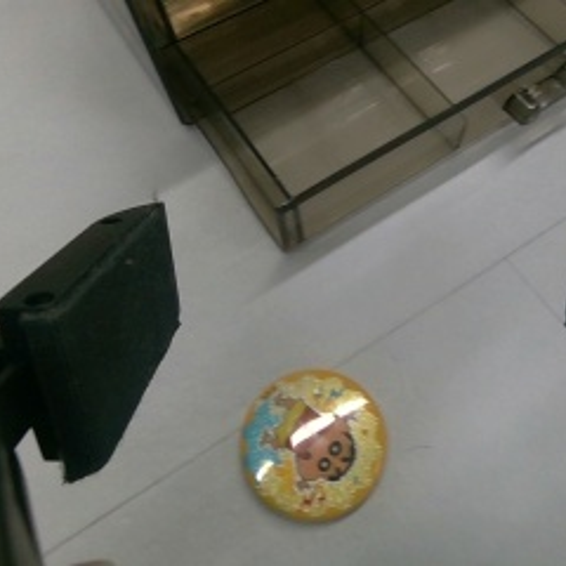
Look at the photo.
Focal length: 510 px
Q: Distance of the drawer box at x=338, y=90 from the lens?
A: 21.3 cm
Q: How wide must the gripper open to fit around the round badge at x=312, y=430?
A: 4.3 cm
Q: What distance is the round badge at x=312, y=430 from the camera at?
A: 15.4 cm
